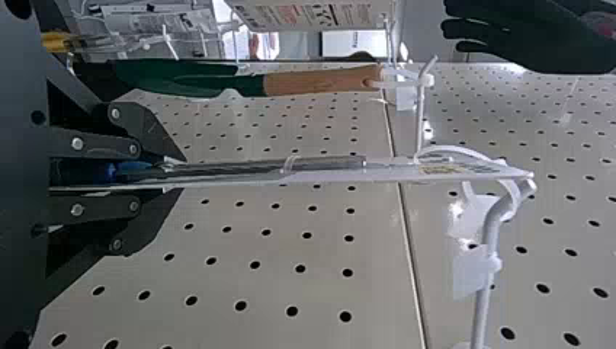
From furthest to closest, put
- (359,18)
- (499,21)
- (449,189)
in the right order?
(359,18)
(499,21)
(449,189)

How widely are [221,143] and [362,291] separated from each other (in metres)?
0.224

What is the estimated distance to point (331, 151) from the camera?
0.314 meters

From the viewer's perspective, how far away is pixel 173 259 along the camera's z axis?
20.3 cm

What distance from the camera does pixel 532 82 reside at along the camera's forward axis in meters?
0.471

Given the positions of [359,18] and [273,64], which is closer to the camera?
[359,18]

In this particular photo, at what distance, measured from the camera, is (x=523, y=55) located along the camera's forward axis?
360 mm

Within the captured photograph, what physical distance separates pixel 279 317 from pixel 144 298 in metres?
0.082

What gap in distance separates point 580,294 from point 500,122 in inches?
9.22

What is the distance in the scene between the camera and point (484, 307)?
0.114 metres

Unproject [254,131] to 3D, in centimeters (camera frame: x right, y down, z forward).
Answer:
(-6.5, -4.7, 35.7)

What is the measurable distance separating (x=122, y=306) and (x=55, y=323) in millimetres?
32

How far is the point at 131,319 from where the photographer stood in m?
0.169

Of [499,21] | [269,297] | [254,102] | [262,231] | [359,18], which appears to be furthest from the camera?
[359,18]

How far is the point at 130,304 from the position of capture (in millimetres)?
176

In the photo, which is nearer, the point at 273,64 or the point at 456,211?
the point at 456,211

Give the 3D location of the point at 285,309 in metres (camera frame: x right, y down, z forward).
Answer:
(-0.015, 0.074, 0.172)

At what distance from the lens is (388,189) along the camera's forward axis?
258 mm

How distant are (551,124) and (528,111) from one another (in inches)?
1.56

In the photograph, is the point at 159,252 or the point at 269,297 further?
the point at 159,252

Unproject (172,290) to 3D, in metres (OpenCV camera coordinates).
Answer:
(-0.082, 0.068, 0.183)

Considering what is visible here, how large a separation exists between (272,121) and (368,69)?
175 millimetres

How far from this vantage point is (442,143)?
321 millimetres
